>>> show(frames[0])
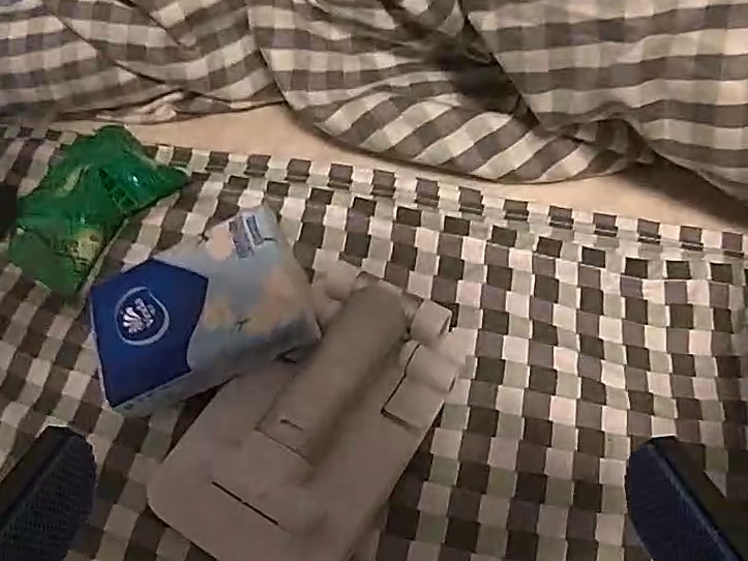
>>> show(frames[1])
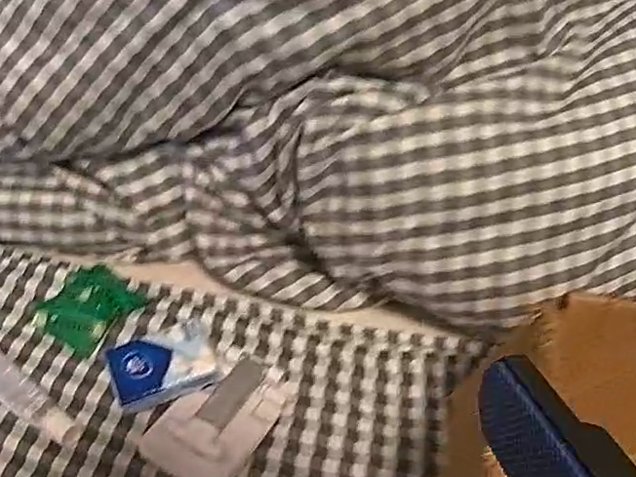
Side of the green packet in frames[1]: left.
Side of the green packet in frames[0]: left.
